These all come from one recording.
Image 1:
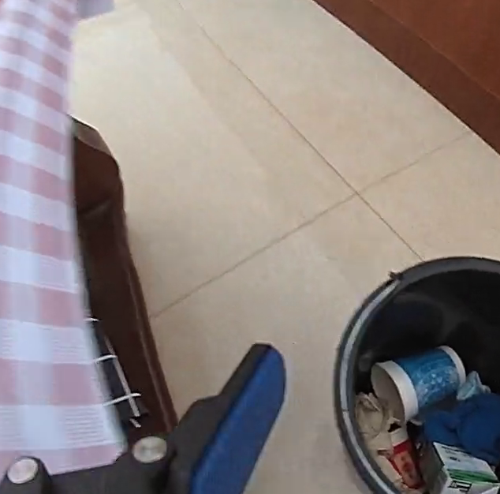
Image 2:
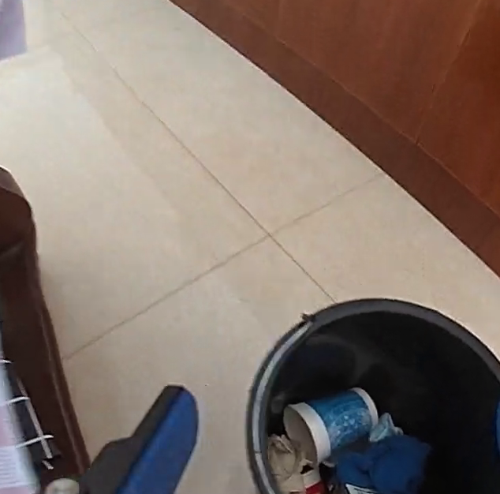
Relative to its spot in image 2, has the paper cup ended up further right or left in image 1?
right

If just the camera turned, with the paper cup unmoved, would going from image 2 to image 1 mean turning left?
yes

